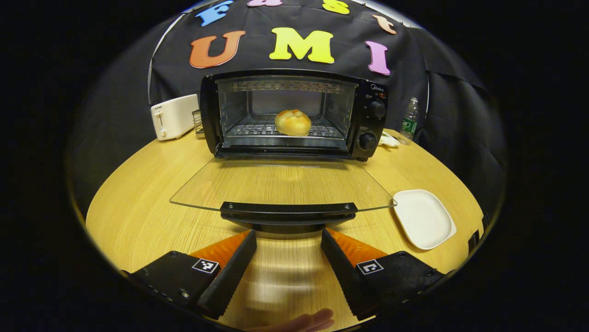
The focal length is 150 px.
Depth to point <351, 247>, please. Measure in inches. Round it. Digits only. 4
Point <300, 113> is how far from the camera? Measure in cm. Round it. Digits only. 24
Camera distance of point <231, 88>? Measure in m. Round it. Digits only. 0.21
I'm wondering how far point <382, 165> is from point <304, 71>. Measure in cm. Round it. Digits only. 26
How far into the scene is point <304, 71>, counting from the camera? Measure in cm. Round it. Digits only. 17
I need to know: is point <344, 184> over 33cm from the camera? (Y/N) N
